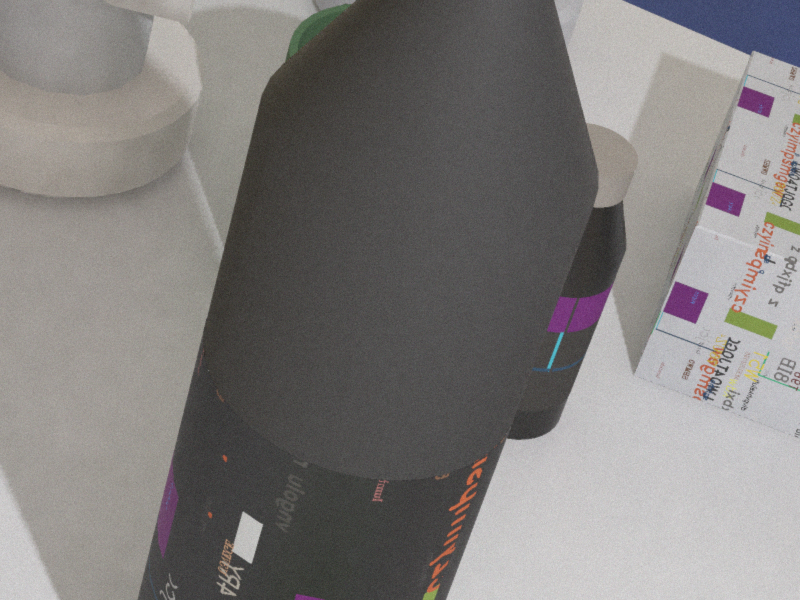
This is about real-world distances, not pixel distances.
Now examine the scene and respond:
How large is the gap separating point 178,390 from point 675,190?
0.881 feet

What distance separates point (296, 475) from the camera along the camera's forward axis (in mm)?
604

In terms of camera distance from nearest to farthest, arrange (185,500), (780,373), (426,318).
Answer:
(426,318) → (185,500) → (780,373)

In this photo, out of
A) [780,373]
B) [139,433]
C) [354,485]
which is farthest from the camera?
[780,373]

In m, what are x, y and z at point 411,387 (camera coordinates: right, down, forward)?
(0.003, 0.022, 0.580)

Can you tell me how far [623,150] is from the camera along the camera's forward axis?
799mm

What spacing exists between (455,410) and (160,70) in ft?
1.186

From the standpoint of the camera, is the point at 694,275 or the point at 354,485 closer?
the point at 354,485

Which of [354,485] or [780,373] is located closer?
[354,485]

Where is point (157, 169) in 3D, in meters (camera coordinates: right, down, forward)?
(-0.095, -0.051, 0.910)

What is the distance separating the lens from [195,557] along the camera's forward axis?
2.111 ft

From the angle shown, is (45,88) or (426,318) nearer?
(426,318)

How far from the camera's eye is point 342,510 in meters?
0.608

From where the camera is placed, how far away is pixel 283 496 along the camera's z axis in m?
0.610

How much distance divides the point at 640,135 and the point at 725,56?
0.090 metres

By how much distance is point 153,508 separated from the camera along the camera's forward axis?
0.788 meters

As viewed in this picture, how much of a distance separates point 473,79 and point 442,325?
0.063m

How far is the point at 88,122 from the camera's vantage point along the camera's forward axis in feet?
2.884

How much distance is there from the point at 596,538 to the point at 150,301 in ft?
0.615

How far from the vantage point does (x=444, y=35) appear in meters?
0.540

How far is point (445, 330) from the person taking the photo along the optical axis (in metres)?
0.568

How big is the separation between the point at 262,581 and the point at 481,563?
18.6cm

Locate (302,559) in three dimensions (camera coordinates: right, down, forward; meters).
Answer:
(-0.026, 0.069, 0.621)
